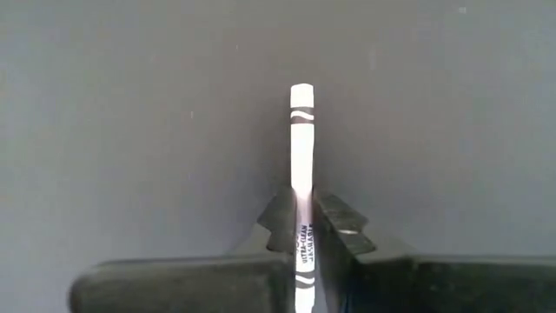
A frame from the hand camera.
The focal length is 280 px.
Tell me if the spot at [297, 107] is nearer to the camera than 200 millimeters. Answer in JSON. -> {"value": true}
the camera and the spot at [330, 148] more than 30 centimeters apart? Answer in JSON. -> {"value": false}
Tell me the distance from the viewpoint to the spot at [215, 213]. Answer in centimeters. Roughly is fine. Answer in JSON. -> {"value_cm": 12}
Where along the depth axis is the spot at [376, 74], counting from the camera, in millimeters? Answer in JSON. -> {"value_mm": 116}
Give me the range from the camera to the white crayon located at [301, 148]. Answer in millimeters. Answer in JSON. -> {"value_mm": 105}
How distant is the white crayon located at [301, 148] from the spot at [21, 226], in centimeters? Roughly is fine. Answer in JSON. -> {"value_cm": 13}
